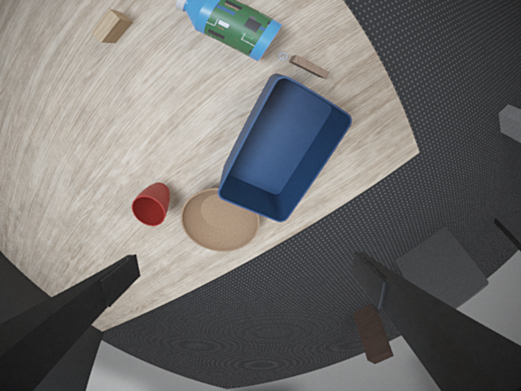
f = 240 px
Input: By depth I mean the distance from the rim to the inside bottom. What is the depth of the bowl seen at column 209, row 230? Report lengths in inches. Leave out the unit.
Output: 1.5
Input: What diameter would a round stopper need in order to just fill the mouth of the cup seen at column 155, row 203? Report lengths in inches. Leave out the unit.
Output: 2.5
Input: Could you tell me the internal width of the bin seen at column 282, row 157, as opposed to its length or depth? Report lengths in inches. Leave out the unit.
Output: 4.7
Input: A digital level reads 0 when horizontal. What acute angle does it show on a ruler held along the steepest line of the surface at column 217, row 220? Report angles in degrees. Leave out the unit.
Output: 0
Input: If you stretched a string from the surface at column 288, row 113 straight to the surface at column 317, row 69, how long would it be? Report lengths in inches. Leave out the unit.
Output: 3.8
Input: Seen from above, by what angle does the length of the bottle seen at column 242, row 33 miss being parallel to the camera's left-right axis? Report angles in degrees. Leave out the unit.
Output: 31
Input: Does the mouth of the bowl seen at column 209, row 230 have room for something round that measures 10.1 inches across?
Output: no
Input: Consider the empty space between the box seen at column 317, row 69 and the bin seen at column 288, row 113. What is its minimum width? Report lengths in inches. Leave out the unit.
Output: 1.0
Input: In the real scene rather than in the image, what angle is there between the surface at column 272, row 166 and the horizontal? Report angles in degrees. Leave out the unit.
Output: 0
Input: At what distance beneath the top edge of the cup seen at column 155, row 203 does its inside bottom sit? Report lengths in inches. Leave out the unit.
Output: 2.5
